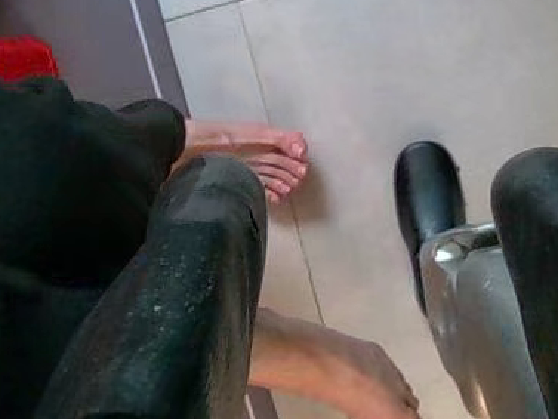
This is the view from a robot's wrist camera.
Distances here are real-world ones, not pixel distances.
distance from the spot at pixel (x=255, y=120) to the spot at pixel (x=147, y=295):
25.0 inches
the spot at pixel (x=147, y=295) depth value:
2.5 inches
depth reading for the spot at pixel (x=345, y=91):
26.1 inches
line length the spot at pixel (x=345, y=91) to the spot at pixel (x=293, y=70):
2.5 inches
camera depth of the spot at pixel (x=376, y=227):
27.2 inches
estimated 3D distance, the spot at pixel (x=447, y=301) to the spot at pixel (x=471, y=242):
1.8 inches
the spot at pixel (x=293, y=70) distance to camera:
26.4 inches
